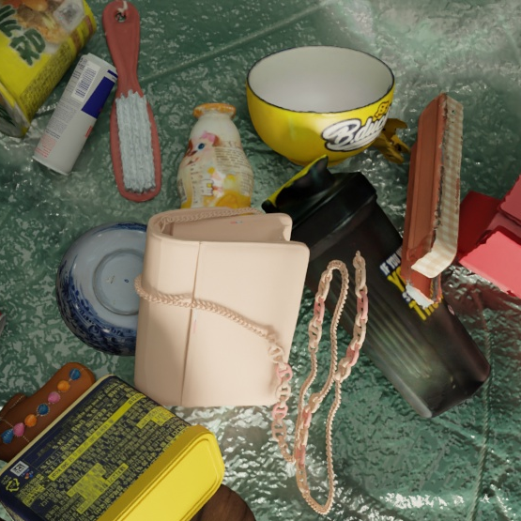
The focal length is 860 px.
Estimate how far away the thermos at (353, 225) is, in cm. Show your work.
Opposite edges: (297, 173), (453, 407)
True size parallel to the image plane ≈ 22.6 cm
Size in the image = √((453 − 297)² + (407 − 173)²) = 281 px
Distance = focal length × true size / size in the image = 860 × 22.6 / 281 = 69.2 cm
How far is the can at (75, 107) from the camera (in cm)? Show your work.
Opposite edges: (103, 60), (48, 168)
True size parallel to the image plane ≈ 9.8 cm
Size in the image = √((103 − 48)² + (168 − 60)²) = 121 px
Distance = focal length × true size / size in the image = 860 × 9.8 / 121 = 69.7 cm
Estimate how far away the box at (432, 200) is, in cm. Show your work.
Opposite edges: (442, 93), (425, 307)
True size parallel to the image plane ≈ 16.7 cm
Size in the image = √((442 − 425)² + (307 − 93)²) = 215 px
Distance = focal length × true size / size in the image = 860 × 16.7 / 215 = 66.8 cm
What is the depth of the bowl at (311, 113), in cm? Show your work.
Opposite edges: (246, 99), (393, 99)
True size parallel to the image plane ≈ 11.9 cm
Size in the image = 393 − 246 = 147 px
Distance = focal length × true size / size in the image = 860 × 11.9 / 147 = 69.6 cm
